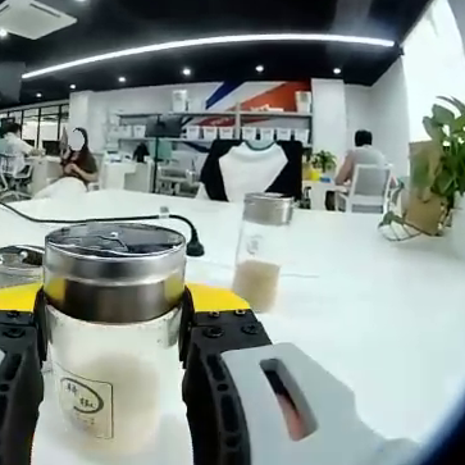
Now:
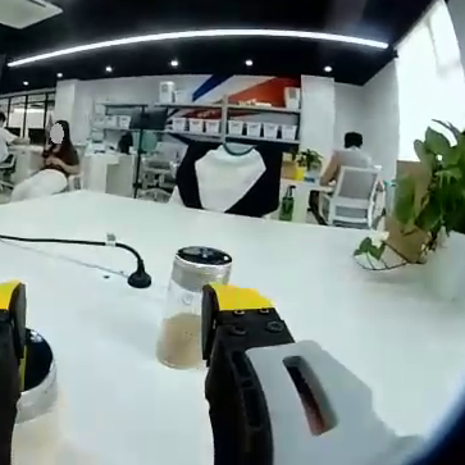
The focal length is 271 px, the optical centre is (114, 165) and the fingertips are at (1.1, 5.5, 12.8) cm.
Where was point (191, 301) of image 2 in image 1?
[255, 250]
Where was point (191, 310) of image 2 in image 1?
[256, 258]
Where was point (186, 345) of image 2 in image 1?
[264, 281]
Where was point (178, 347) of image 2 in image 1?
[257, 283]
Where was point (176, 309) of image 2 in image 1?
[243, 256]
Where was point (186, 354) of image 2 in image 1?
[262, 294]
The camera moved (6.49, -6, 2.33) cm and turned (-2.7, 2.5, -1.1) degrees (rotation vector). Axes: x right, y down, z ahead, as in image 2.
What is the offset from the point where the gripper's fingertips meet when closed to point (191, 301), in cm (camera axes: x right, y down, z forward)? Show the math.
Match in image 1: (255, 250)
Lens distortion: too large to triangulate
Depth ≈ 20.7 cm
Right of the camera ≈ 6.7 cm
Down from the camera ≈ 11.8 cm
From the fingertips = (right, down, depth) - fingertips = (6.7, 11.8, 20.7) - (1.1, 5.5, 12.8) = (5.6, 6.3, 7.9) cm
If I closed now, would that point be between the fingertips? no
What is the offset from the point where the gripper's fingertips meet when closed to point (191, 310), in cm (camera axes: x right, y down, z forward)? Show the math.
Match in image 1: (256, 258)
Lens distortion: too large to triangulate
Depth ≈ 20.7 cm
Right of the camera ≈ 6.8 cm
Down from the camera ≈ 12.8 cm
From the fingertips = (right, down, depth) - fingertips = (6.8, 12.8, 20.7) - (1.1, 5.5, 12.8) = (5.7, 7.3, 7.9) cm
If I closed now, would that point be between the fingertips? no
